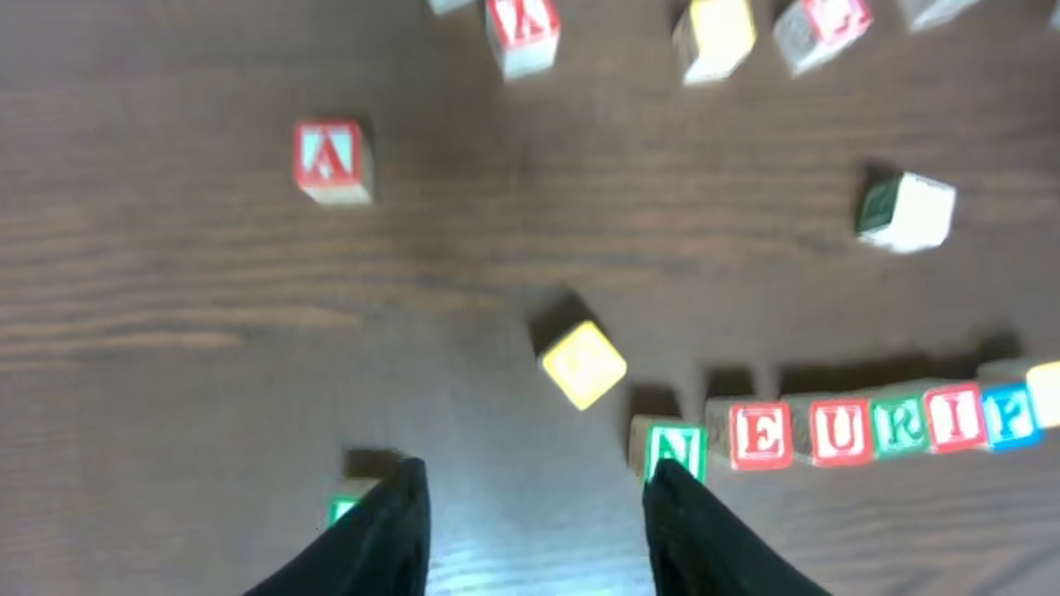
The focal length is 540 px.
left or right: which way does the yellow-faced cube at (583, 363) go to reach the green cube at (900, 421)?
1: left
2: right
2: right
Is the yellow-faced cube at (583, 363) too wide to fit between the fingers when they open to 2.4 inches?
1: No
2: Yes
1: No
From this view, does the green cube at (900, 421) appear narrower than 0.4 inches?
1: No
2: Yes
1: No
